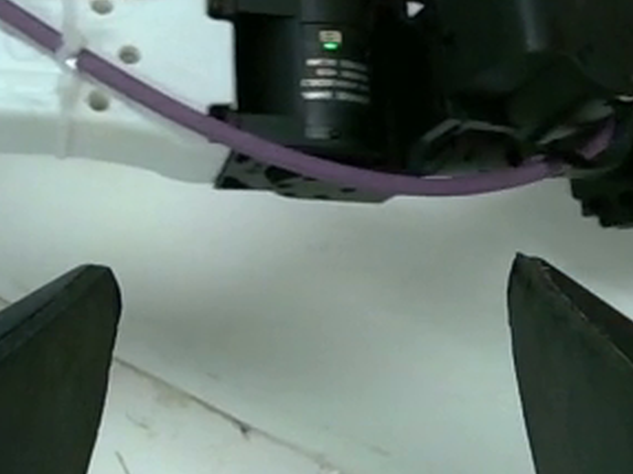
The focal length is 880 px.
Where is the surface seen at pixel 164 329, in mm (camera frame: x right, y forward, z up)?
(-94, 551, -57)

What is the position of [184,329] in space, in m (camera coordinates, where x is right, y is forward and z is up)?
(-0.081, 0.547, -0.056)

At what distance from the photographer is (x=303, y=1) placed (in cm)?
30.5

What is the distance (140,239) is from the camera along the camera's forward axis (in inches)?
22.41

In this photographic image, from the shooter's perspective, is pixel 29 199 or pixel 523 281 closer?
pixel 523 281

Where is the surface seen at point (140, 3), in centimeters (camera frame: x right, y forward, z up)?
(-6.0, 29.3, 8.0)

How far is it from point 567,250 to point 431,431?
124 mm

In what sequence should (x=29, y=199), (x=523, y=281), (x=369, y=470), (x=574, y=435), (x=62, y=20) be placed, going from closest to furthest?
(x=574, y=435) < (x=523, y=281) < (x=62, y=20) < (x=369, y=470) < (x=29, y=199)

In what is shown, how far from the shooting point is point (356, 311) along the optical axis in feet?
1.680

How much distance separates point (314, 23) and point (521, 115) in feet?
0.261

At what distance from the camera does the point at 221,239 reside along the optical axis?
0.550 metres

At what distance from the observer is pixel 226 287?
54.3 cm

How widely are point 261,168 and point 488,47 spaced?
90 millimetres

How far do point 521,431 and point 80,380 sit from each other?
1.237 ft

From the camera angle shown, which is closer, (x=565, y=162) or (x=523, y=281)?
(x=523, y=281)

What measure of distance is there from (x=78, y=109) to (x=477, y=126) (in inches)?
5.35

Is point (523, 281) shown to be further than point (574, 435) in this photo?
Yes

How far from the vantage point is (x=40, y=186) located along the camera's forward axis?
23.76 inches

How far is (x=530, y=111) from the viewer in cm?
29.6

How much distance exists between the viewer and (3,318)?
0.385ft

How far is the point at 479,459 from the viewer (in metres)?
0.474

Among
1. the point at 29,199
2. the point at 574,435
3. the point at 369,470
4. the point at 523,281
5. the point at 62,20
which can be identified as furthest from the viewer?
the point at 29,199

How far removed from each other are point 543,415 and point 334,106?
18.8 cm
